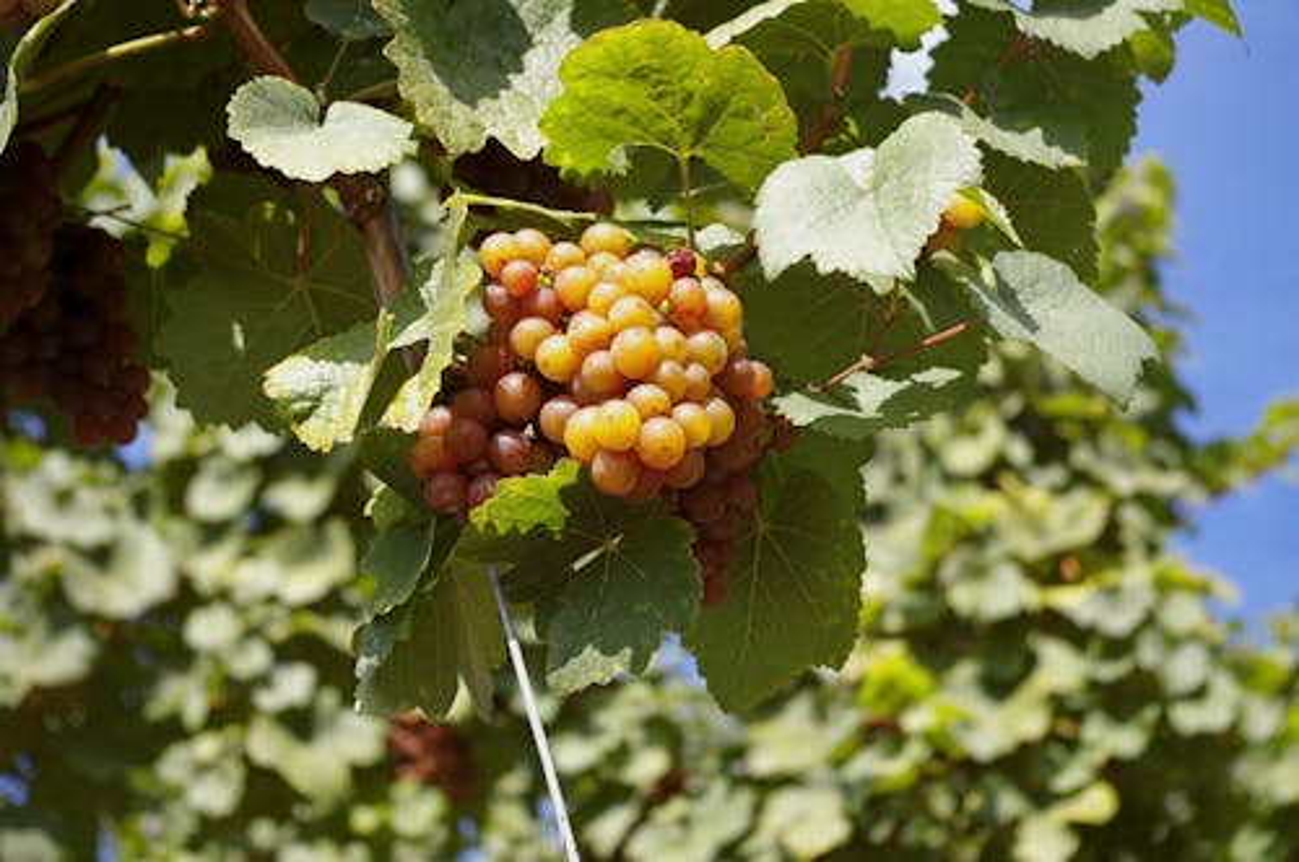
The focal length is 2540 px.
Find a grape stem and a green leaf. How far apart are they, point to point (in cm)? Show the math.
Grape stem: pixel (115, 55), depth ≈ 101.3 cm
Green leaf: pixel (666, 105), depth ≈ 89.5 cm
Offset in the image plane ≈ 22.2 cm
Depth offset = 101.3 − 89.5 = 11.8 cm
Straight-line distance = √(offset in the image plane² + depth offset²) = √(22.2² + 11.8²) = 25.1 cm
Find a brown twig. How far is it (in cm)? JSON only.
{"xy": [902, 354], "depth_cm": 90.8}
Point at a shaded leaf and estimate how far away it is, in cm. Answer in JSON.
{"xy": [310, 133], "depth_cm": 91.2}
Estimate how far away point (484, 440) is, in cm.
86.8
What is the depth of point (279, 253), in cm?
106.3
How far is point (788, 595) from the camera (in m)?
0.966
